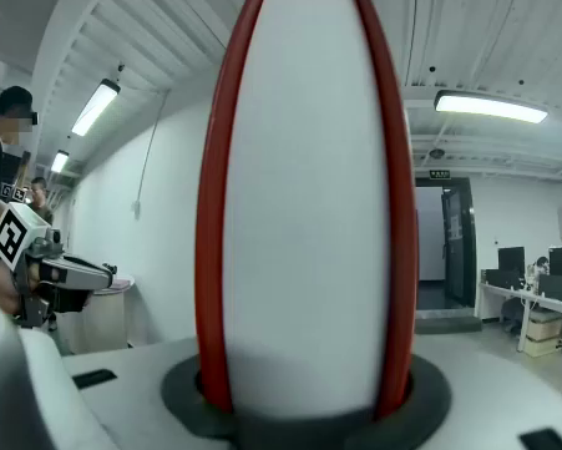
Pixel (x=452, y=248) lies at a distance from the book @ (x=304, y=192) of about 4.3 metres.
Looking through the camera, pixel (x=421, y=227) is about 3.1 metres away.
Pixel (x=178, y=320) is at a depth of 1.1 metres.
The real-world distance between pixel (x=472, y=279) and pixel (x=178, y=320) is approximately 4.2 metres.
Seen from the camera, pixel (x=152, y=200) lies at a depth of 1.4 metres.
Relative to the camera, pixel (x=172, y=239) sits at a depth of 1.2 metres.
